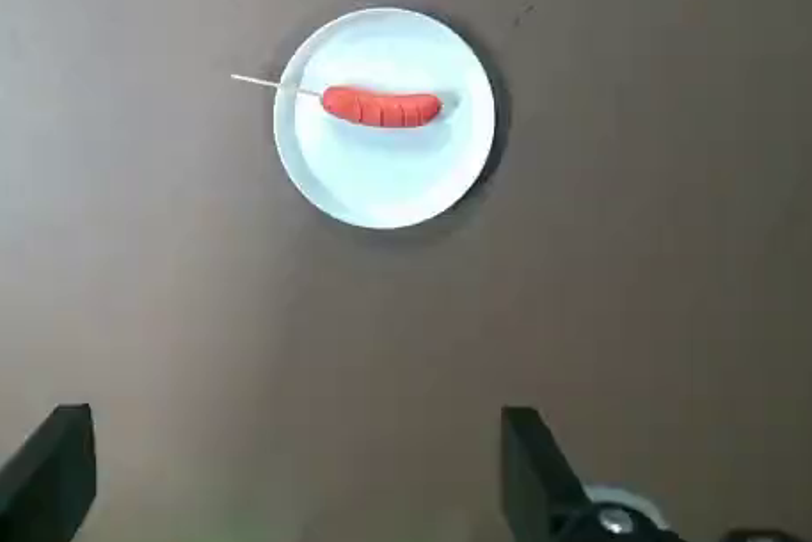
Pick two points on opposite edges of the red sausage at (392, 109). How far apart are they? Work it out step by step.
Real span ≈ 9.6 cm
Edge pixels: (321, 103), (438, 113)
Apparent span = √((438 - 321)² + (113 - 103)²) = 117 px
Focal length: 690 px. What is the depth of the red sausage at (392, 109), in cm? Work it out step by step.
Depth = focal length · real span / apparent span = 690 · 9.6 / 117 = 56.6 cm
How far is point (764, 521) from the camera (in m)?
0.633
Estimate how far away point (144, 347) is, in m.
0.635
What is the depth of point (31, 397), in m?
0.649
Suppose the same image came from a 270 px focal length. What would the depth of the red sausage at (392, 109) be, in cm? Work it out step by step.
Depth = focal length · real span / apparent span = 270 · 9.6 / 117 = 22.2 cm
